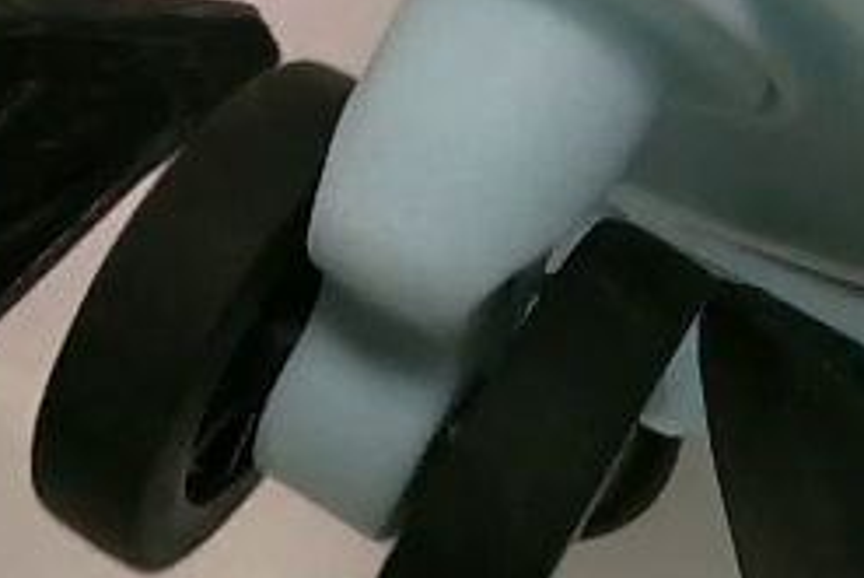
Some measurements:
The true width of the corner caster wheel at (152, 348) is 1.9cm.
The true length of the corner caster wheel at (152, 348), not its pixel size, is 4.7cm.
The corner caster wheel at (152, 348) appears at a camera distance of 11.8cm.
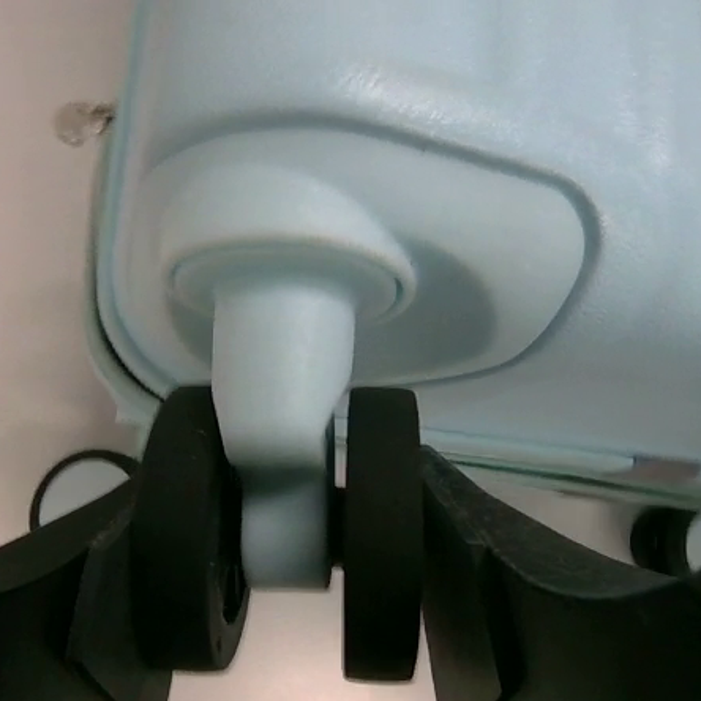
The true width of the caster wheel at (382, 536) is 1.2cm.
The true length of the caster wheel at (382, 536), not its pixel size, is 4.8cm.
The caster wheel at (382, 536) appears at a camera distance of 9.4cm.
